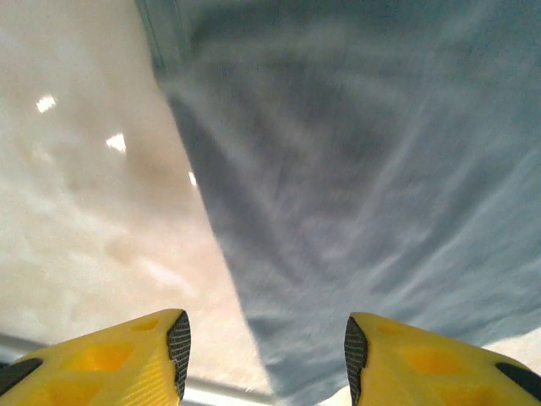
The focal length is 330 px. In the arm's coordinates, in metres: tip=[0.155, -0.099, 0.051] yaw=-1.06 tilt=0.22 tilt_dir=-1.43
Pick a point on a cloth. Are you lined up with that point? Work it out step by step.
Cloth: at (361, 137)
Where the gripper would land: (244, 237)
Gap right in the picture ~ 0.042 m
Gap up in the picture ~ 0.038 m
Picture right, in the arm's axes = (cos(yaw), sin(yaw)) = (cos(-1.06), sin(-1.06)) = (0.489, -0.872)
Picture up, in the arm's axes = (-sin(yaw), cos(yaw)) = (0.872, 0.489)
Move = gap right * picture right + gap up * picture up = 0.042 * (0.489, -0.872) + 0.038 * (0.872, 0.489) = (0.054, -0.018) m
Goal = tip + move = (0.155, -0.099) + (0.054, -0.018) = (0.209, -0.117) m
Distance to move = sqrt(0.054**2 + (-0.018)**2) = 0.057 m
Lined up (within 0.02 m)? 0.057 >= 0.02, so no
